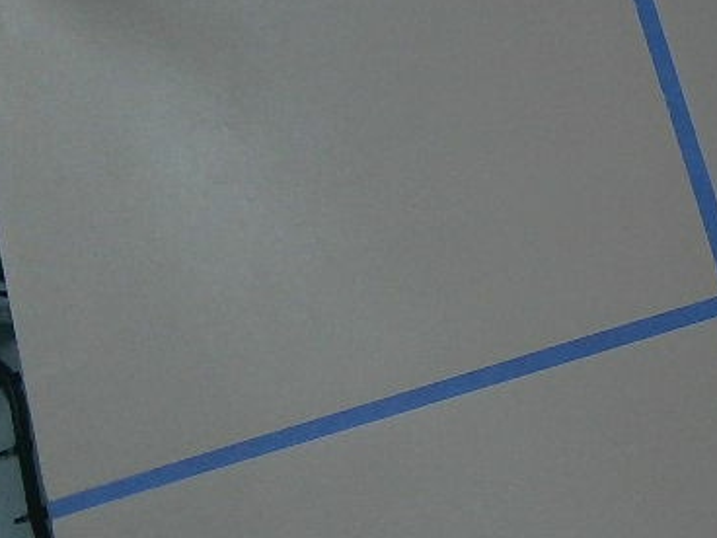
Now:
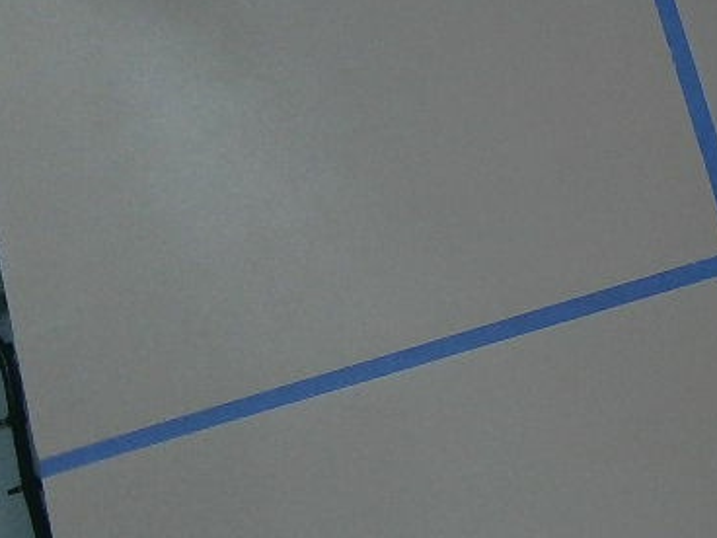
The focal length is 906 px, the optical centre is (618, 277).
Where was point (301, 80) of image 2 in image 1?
[303, 127]
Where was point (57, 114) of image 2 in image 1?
[66, 160]
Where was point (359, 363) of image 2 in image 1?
[361, 405]
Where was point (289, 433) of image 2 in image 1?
[292, 474]
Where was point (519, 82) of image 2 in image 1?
[516, 129]
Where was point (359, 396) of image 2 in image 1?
[361, 437]
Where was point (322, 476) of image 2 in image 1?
[324, 517]
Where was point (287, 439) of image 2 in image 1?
[290, 480]
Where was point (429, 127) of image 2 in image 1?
[429, 173]
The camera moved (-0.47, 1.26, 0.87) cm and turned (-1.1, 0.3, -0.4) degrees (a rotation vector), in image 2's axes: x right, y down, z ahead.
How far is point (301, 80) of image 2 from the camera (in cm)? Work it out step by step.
In image 1: (303, 127)
Lens distortion: small
With the camera's turn undone = (303, 127) rotated by (1.1, -0.3, 0.4) degrees = (298, 107)
Shift in y = 107 - 80 = 27 px
Pixels from centre = 107 - 277 = -170 px
Depth = (focal length · move down - pixels from centre · move ahead) / shift = (906 · 1.26 - (-170) · 0.87) / 27 = (1141.56 - (-147.9)) / 27 = 1289.46 / 27 = 47.8 cm
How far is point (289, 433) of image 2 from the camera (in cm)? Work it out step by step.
In image 1: (292, 474)
Lens distortion: small
With the camera's turn undone = (292, 474) rotated by (1.1, -0.3, 0.4) degrees = (287, 454)
Shift in y = 454 - 433 = 21 px
Pixels from centre = 454 - 277 = 177 px
Depth = (focal length · move down - pixels from centre · move ahead) / shift = (906 · 1.26 - 177 · 0.87) / 21 = (1141.56 - 153.99) / 21 = 987.57 / 21 = 47.0 cm
